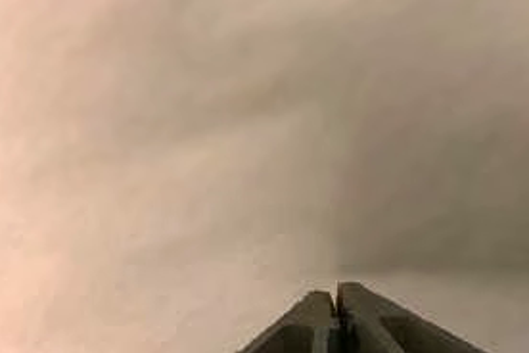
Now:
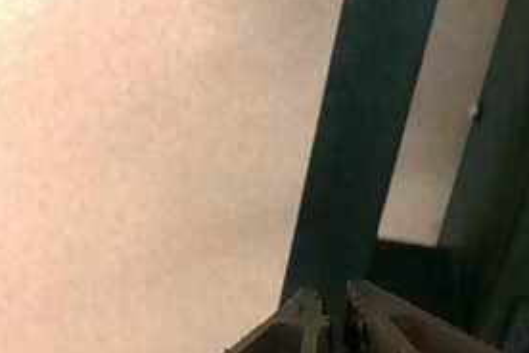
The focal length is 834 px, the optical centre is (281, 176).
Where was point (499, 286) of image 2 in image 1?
moved
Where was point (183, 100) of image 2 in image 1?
out of view
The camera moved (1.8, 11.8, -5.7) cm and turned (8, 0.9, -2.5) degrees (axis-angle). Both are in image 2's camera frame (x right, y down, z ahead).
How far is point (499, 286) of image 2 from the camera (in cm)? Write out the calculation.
Match in image 1: it moved, so can't triangulate
Depth by eye ≈ 15.0 cm
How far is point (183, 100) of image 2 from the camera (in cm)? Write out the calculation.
Match in image 1: out of view, so can't triangulate
Depth by eye ≈ 24.1 cm
